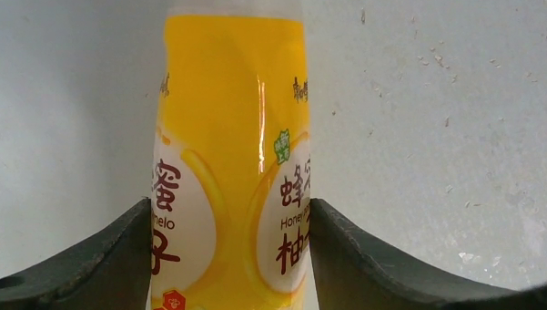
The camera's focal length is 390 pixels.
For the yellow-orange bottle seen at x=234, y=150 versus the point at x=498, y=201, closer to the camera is the yellow-orange bottle seen at x=234, y=150.
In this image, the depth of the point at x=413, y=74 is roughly 17.8 cm.
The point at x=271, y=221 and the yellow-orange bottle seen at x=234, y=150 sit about 2.6 cm from each other.
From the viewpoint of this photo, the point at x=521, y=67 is 18.2 cm away.
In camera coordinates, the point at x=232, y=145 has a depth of 11.7 cm.
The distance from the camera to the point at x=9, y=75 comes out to 16.0 cm.
